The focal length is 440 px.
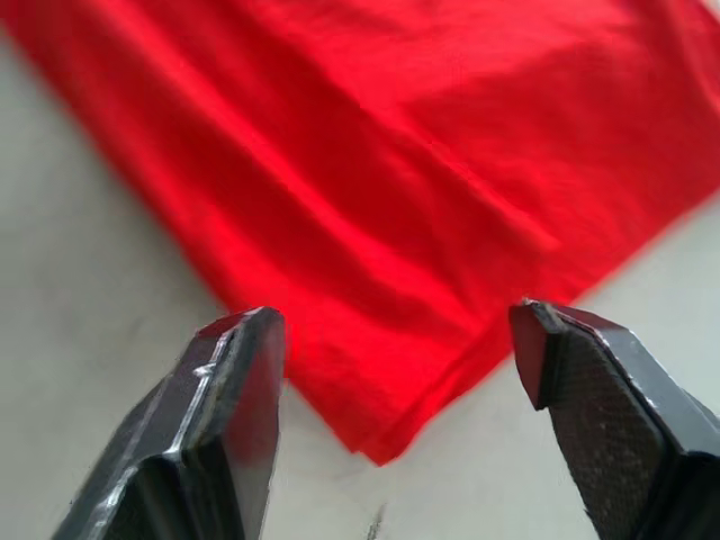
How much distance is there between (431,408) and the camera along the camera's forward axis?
14.2 centimetres

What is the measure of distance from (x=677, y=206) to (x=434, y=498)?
0.176 meters

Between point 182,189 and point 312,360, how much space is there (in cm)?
7.1

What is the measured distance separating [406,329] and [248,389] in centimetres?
9.5

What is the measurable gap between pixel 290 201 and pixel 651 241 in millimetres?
163

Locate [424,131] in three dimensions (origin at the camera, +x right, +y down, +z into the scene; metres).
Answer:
(0.024, -0.051, 0.164)

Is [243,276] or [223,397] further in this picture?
[243,276]

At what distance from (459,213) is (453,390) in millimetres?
65

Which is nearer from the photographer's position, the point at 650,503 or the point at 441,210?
the point at 650,503

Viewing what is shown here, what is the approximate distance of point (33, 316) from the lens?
0.431 ft

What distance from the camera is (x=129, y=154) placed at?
140 millimetres

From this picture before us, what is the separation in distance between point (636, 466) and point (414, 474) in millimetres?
87

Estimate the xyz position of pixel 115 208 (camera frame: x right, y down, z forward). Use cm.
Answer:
(-7.9, -1.9, 13.9)

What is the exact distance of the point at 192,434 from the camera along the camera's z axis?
5.9 cm

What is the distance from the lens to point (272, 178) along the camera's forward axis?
0.147m

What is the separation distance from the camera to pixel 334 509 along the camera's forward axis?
5.20 inches

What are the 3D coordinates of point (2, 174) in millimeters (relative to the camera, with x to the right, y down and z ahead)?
(-114, -29, 138)

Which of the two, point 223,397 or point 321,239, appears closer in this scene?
point 223,397

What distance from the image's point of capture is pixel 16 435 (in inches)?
4.85

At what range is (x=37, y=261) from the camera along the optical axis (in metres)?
0.135

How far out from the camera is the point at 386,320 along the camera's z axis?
15.5 centimetres
